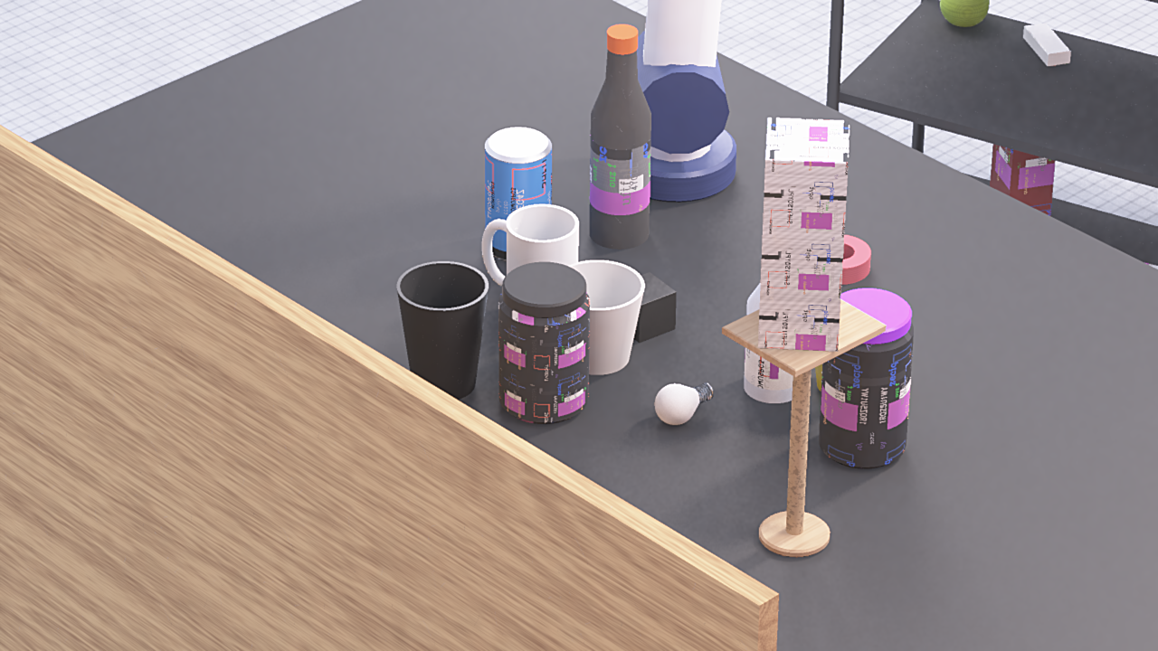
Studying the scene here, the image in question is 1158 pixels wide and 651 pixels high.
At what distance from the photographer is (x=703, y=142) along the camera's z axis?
3.943 m

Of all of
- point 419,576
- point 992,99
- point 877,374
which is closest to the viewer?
point 419,576

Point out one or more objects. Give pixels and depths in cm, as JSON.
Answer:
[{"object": "box", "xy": [803, 234], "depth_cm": 326.6}, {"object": "cup", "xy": [443, 323], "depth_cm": 360.2}]

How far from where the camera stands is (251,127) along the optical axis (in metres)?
4.092

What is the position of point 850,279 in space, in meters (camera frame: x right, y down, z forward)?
(0.268, -0.045, 3.841)

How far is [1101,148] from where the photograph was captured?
4975 mm

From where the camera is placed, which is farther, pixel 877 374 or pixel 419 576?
pixel 877 374

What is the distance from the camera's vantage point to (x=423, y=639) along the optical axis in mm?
3081

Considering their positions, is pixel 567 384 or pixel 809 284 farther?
pixel 567 384

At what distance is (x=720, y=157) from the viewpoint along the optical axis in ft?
13.053

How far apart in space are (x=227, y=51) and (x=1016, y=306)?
2.179 metres

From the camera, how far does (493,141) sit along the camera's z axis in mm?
3829

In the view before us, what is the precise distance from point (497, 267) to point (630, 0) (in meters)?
2.067

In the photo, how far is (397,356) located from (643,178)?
1.066 feet

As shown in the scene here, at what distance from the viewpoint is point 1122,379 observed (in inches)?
145.86

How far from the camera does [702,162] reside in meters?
3.970

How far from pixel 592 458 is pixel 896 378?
0.292m

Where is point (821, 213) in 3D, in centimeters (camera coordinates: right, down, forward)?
(20.2, -9.3, 325.4)
